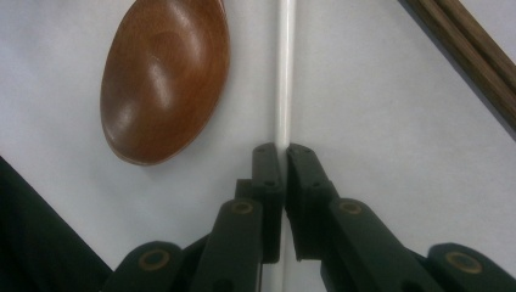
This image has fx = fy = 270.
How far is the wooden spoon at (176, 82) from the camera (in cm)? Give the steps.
Real span ~ 4.3 cm
Edge pixels: (101, 82), (224, 82)
Span in pixels = 224 - 101 = 123 px
Depth = focal length * real span / span in pixels = 270 * 4.3 / 123 = 9.4 cm
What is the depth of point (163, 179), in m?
0.11
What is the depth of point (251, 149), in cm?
11.0
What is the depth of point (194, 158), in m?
0.11
